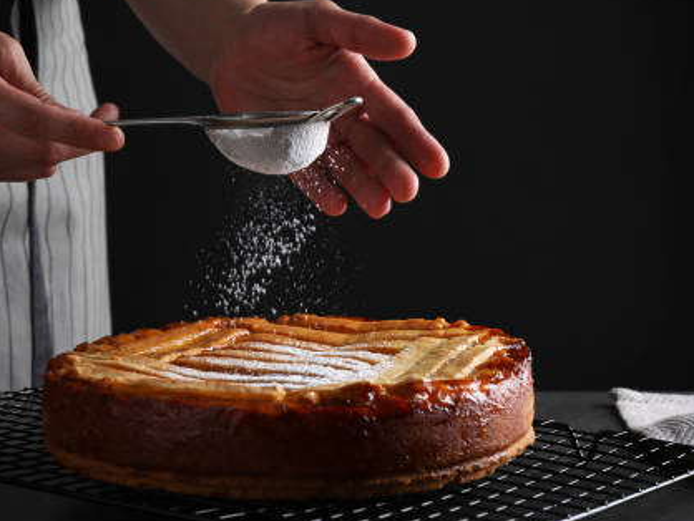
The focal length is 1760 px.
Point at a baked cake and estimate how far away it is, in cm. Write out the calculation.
Pixel: (293, 407)
Edges: (43, 410), (532, 400)
Span in pixels = √((532 - 43)² + (410 - 400)²) = 489 px
Physical span ≈ 25.0 cm
Distance from the camera = focal length × physical span / span in pixels = 1760 × 25.0 / 489 = 90.0 cm
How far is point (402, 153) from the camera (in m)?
1.229
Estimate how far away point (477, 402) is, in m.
0.912
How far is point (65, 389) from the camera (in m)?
0.929
